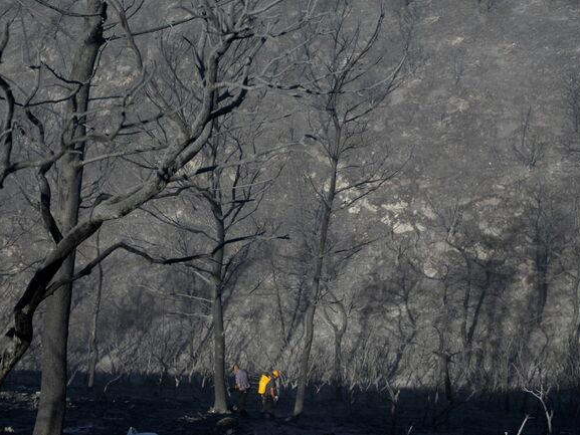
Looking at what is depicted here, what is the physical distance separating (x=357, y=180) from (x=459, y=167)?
5364 millimetres

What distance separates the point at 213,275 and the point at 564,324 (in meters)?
17.3

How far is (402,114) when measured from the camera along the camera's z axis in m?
39.1

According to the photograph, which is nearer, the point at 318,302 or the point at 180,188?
the point at 180,188

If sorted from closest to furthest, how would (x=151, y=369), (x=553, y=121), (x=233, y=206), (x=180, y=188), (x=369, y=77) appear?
(x=180, y=188) < (x=233, y=206) < (x=151, y=369) < (x=553, y=121) < (x=369, y=77)

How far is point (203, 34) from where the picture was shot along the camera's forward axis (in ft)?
22.8

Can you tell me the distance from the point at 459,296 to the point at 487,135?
11.6m

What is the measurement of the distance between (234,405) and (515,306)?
13.3m

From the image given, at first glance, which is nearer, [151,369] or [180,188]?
[180,188]

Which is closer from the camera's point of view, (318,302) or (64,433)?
(64,433)

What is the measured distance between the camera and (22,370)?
85.6 feet

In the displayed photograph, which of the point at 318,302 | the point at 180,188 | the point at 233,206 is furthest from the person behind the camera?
the point at 318,302

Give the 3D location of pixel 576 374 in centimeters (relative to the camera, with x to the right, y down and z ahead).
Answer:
(915, 501, 2112)

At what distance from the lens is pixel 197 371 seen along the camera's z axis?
26.7m

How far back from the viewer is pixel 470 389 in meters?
24.4

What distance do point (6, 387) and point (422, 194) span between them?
70.2 ft

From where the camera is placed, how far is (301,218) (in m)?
32.4

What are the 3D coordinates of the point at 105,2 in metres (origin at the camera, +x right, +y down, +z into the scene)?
(-2.28, -2.65, 8.02)

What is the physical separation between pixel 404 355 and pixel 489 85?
20043 millimetres

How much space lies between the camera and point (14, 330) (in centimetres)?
576

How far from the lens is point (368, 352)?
85.9 ft

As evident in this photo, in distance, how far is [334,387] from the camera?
24383mm

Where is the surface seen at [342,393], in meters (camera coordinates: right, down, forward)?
(1.91, 6.42, 23.94)
